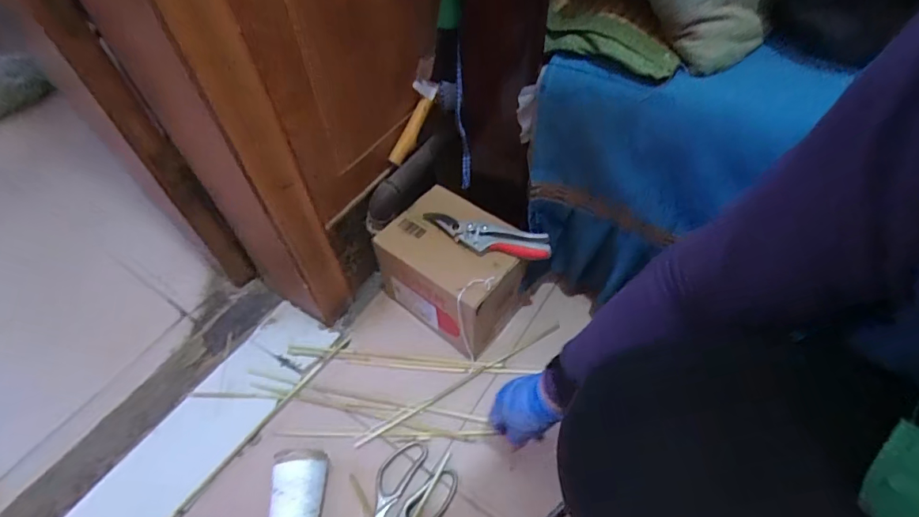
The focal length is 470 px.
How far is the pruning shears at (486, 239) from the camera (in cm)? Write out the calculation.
Edge pixels: (422, 216), (550, 243)
Actual span across the view ≈ 19.1 cm
Span in pixels = √((550 - 422)² + (243 - 216)²) = 131 px
Distance from the camera = focal length · actual span / span in pixels = 470 · 19.1 / 131 = 68.5 cm
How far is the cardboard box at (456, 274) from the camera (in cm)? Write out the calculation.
Edge pixels: (396, 217), (516, 313)
Actual span across the view ≈ 24.7 cm
Span in pixels = √((516 - 396)² + (313 - 217)²) = 154 px
Distance from the camera = focal length · actual span / span in pixels = 470 · 24.7 / 154 = 75.4 cm
